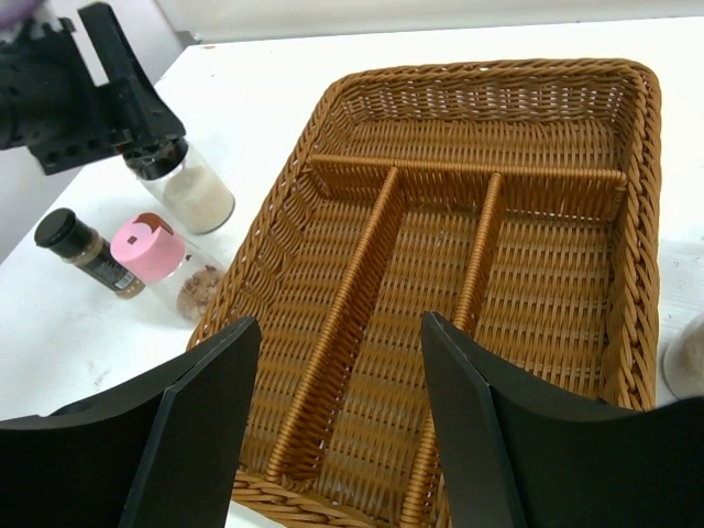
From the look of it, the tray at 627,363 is 231 mm from the camera.
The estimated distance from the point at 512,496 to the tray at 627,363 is 207 mm.
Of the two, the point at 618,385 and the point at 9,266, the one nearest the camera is the point at 618,385.
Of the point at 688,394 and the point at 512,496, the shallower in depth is the point at 512,496.
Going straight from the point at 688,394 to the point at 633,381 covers 63 mm.
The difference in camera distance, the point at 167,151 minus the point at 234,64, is -263 mm.
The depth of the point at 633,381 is 226 mm.
